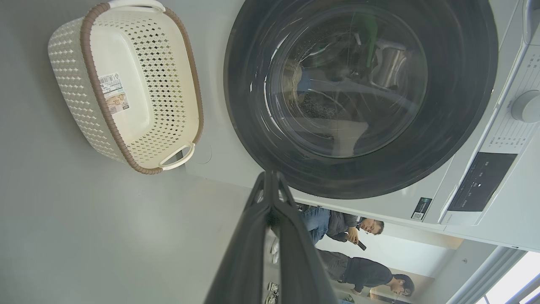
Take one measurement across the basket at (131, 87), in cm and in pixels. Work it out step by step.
True span ≈ 23.0 cm
Edge pixels: (69, 107), (195, 68)
Span in pixels = √((195 − 69)² + (107 − 68)²) = 132 px
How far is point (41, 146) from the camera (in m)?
0.327
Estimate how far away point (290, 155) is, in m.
0.483
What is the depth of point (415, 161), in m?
0.392
